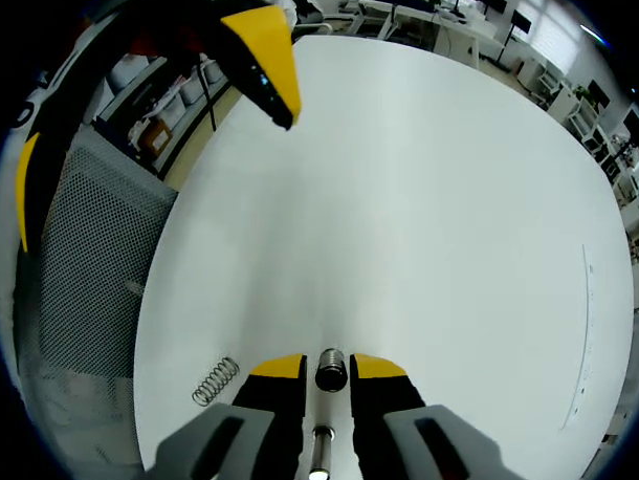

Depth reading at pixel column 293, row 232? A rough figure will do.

180 mm

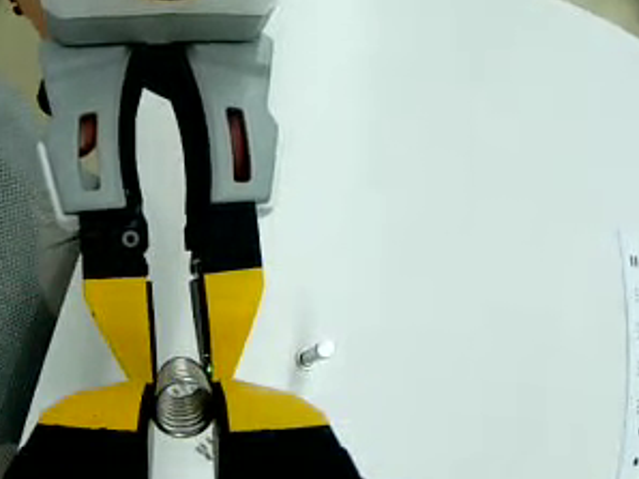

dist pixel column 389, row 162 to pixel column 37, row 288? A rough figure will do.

341 mm

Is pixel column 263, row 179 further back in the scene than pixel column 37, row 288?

no

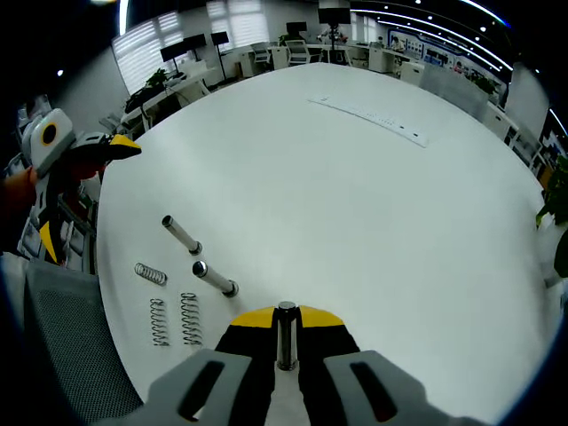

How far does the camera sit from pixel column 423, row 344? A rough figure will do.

108 mm

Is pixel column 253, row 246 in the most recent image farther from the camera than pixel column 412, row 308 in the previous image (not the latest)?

no

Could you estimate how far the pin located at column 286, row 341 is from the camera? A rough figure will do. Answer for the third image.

109 mm

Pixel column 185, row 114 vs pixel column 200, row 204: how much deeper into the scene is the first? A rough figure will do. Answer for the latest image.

252 mm

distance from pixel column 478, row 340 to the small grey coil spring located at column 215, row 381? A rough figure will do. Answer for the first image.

222 mm

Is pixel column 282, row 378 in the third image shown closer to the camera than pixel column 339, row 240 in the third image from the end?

yes

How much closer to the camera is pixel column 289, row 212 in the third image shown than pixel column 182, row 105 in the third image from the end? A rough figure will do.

950 mm

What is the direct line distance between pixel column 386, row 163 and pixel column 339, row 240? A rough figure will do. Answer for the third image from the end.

96 mm

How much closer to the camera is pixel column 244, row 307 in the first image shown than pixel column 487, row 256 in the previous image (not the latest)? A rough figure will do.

256 mm

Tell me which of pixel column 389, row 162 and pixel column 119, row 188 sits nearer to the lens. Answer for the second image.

pixel column 119, row 188

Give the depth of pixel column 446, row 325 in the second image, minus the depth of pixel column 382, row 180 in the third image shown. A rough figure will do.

161 mm

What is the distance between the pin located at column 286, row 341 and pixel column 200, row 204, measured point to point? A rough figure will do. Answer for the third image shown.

199 mm

